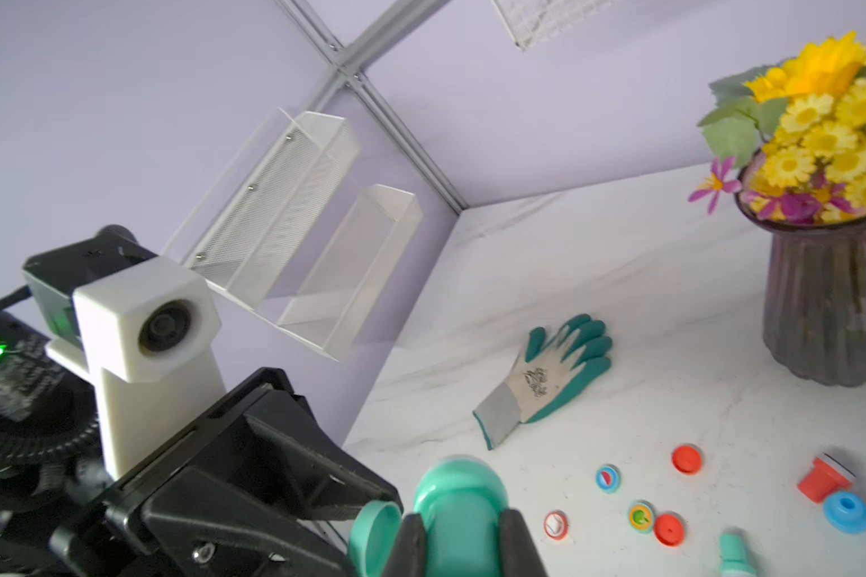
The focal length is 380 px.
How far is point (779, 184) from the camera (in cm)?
23.2
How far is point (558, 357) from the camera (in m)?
0.536
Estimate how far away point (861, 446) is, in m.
0.320
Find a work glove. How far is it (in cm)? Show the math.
Position in the image: (557, 366)
Opposite edges: (473, 415), (604, 332)
Size in the image = √((604 − 473)² + (415 − 332)²) = 155 px
True size ≈ 22.4 cm
Depth = focal length × true size / size in the image = 380 × 22.4 / 155 = 54.9 cm
